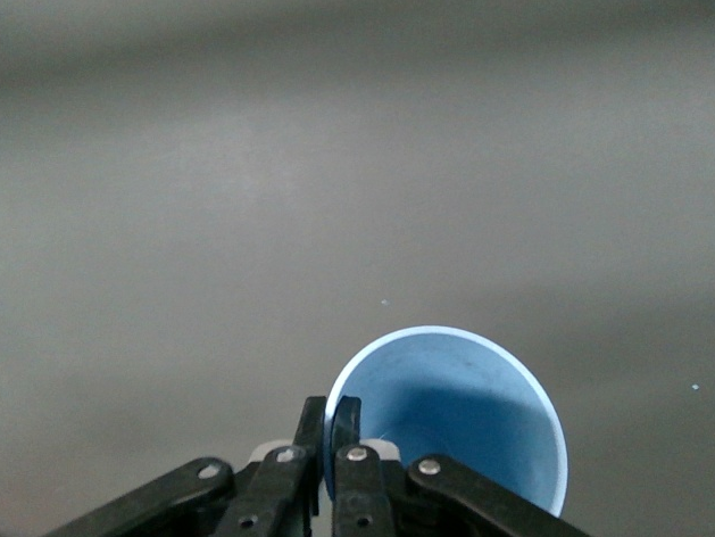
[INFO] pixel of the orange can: Not found
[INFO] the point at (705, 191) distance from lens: 0.52 m
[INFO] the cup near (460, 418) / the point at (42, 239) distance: 0.62 m
